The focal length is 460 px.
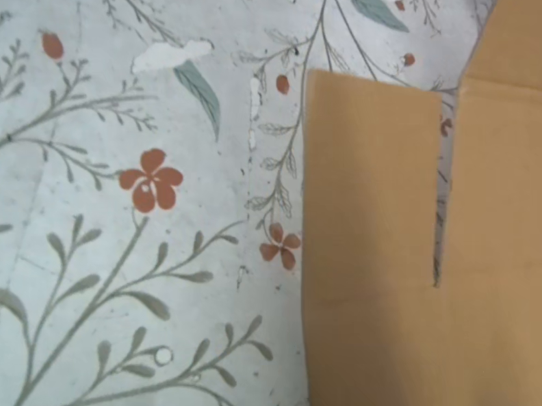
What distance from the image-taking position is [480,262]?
158mm

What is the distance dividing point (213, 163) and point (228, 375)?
6.6cm

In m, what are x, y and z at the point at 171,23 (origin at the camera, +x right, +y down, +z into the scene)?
(-0.035, -0.061, 0.177)

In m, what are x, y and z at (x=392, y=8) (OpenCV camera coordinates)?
(0.062, -0.090, 0.225)

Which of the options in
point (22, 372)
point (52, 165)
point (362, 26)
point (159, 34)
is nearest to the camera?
point (22, 372)

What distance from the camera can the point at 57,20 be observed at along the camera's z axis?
162 millimetres

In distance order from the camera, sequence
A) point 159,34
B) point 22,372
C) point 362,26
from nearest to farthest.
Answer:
1. point 22,372
2. point 159,34
3. point 362,26

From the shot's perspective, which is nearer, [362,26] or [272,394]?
[272,394]

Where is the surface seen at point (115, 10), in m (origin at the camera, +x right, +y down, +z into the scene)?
(-0.052, -0.062, 0.170)

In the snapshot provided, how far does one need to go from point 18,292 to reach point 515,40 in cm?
16.1

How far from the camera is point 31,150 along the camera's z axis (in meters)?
0.145

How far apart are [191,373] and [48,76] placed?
96 millimetres

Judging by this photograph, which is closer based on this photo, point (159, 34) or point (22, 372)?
point (22, 372)

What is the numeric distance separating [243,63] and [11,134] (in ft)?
0.267

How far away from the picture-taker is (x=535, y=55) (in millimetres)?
144

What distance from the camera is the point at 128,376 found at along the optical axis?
0.132 metres

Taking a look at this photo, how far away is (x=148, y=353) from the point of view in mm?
136

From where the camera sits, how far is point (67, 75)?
15.6 cm

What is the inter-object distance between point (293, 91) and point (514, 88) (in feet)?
0.271

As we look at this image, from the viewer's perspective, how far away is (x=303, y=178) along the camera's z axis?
15.7cm

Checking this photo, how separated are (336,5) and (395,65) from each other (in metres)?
0.037

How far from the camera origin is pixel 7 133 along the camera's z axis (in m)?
0.145

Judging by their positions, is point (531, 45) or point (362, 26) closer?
point (531, 45)
